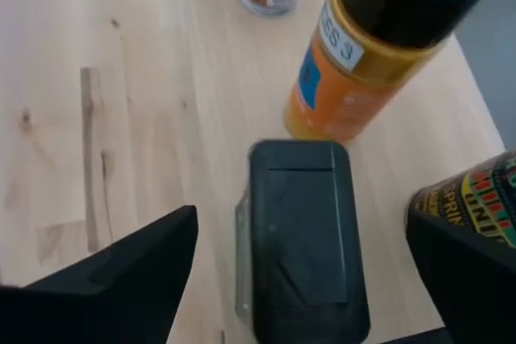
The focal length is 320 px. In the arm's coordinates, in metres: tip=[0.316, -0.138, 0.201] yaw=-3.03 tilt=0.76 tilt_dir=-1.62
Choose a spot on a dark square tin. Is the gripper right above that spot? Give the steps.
Dark square tin: at (301, 225)
Spot straight below the gripper: (305, 222)
Offset right in the image ~ -0.006 m
Offset up in the image ~ -0.005 m
Image right, in the arm's axes = (cos(yaw), sin(yaw)) = (cos(-3.03), sin(-3.03)) = (-0.994, -0.111)
Image up, in the arm's axes = (-sin(yaw), cos(yaw)) = (0.111, -0.994)
Move = offset right * image right + offset up * image up = -0.006 * (-0.994, -0.111) + (-0.005) * (0.111, -0.994) = (0.005, 0.006) m
New position = tip + move = (0.316, -0.138) + (0.005, 0.006) = (0.321, -0.132) m
Distance to move = sqrt(0.005**2 + 0.006**2) = 0.008 m
Lined up (within 0.02 m)? 0.008 < 0.02, so yes
